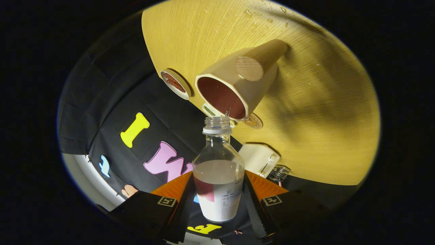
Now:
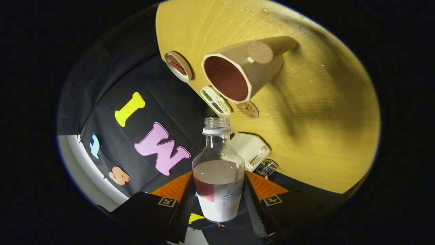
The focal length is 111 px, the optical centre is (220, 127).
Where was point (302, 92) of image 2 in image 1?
[301, 97]
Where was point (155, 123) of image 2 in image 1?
[162, 142]
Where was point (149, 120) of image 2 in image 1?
[155, 139]
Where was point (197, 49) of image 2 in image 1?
[190, 64]
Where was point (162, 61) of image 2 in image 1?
[160, 79]
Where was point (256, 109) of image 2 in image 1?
[259, 119]
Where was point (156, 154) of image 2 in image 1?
[166, 172]
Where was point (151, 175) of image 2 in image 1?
hidden
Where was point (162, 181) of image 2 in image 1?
hidden
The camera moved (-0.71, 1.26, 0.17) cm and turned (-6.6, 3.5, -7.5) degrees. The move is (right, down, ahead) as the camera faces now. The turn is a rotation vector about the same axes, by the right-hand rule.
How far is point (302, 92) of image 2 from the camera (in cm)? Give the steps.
Match in image 1: (301, 97)
Lens distortion: too large to triangulate
Depth ≈ 15.4 cm
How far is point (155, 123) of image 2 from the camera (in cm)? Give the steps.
Match in image 1: (162, 142)
Lens distortion: too large to triangulate
Depth ≈ 67.6 cm
